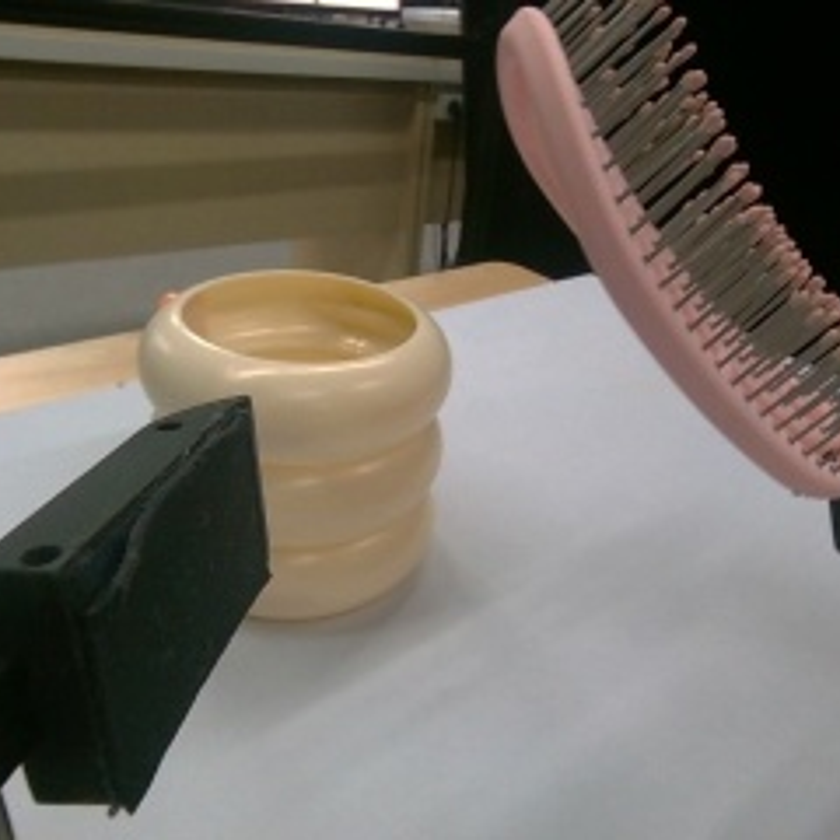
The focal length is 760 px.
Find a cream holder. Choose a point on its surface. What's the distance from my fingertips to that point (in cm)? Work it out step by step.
Where the fingertips would meet: pixel (585, 433), depth ≈ 11.2 cm
Cream holder: pixel (302, 341), depth ≈ 29.2 cm
Ahead = object depth - fingertip depth = 29.2 - 11.2 = 18.0 cm
Right of the fingertips ≈ -9.3 cm
Down from the fingertips ≈ -3.2 cm
Distance = sqrt(ahead^2 + right^2 + down^2) = sqrt(18.0^2 + (-9.3)^2 + (-3.2)^2) = 20.5 cm
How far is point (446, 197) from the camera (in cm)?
194.3
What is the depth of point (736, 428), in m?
0.137
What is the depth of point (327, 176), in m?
1.729
